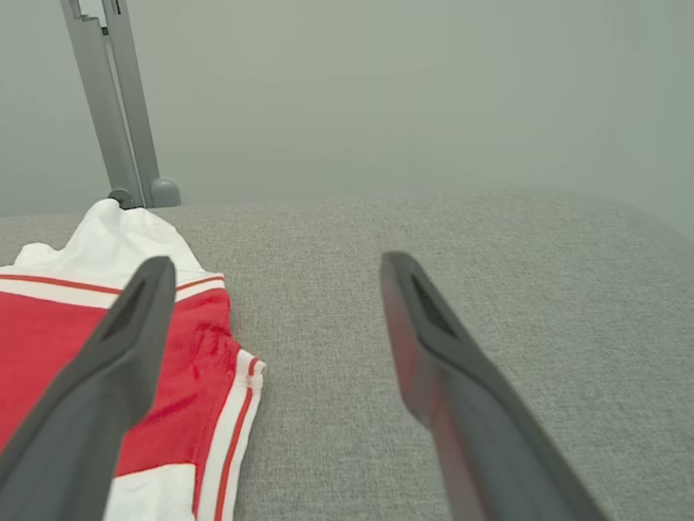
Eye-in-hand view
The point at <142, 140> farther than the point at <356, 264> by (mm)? 322 mm
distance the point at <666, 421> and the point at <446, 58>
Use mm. 519 mm
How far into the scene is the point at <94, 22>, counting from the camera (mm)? 572 mm
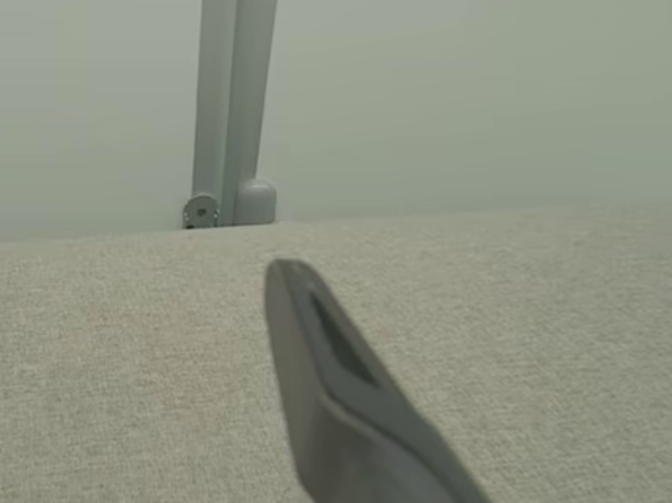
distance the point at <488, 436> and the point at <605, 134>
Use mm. 661 mm
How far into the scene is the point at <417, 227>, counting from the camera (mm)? 497 mm
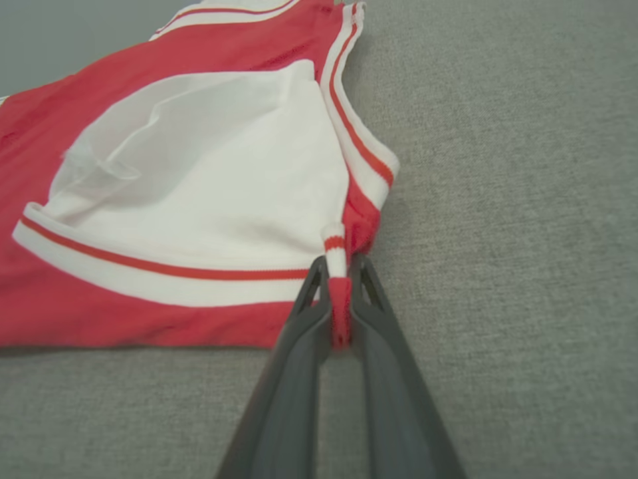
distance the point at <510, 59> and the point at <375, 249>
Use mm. 123 mm
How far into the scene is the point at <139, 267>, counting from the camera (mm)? 130 mm
